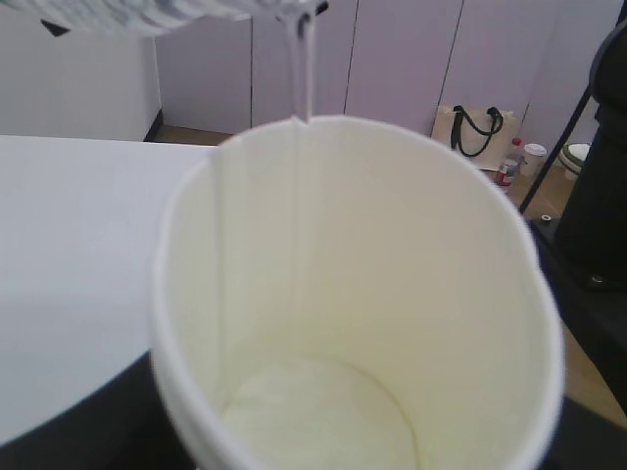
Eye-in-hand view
Operator: What is the depth value of the bag at <477, 130>?
[1] 14.7 feet
[2] 3.4 feet
[3] 30.5 feet
[4] 7.1 feet
Robot: 4
Operator: Of the two, point <73, 185> and point <131, 77>, which is closest to the camera?
[1] point <73, 185>
[2] point <131, 77>
Robot: 1
Operator: distance from camera to point <245, 104>?
[1] 11.2 feet
[2] 6.7 feet
[3] 4.0 feet
Robot: 2
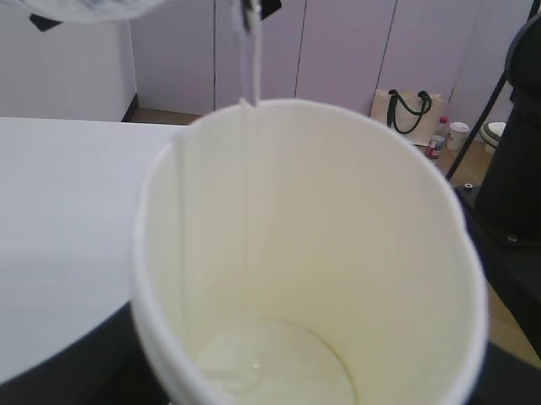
Operator: What is the depth value of point <169, 109>?
[1] 1.4 feet
[2] 4.0 feet
[3] 6.8 feet
[4] 2.4 feet
Robot: 3
Operator: distance from camera to point <497, 113>?
[1] 0.8 feet
[2] 3.4 feet
[3] 1.6 feet
[4] 7.0 feet
Robot: 4
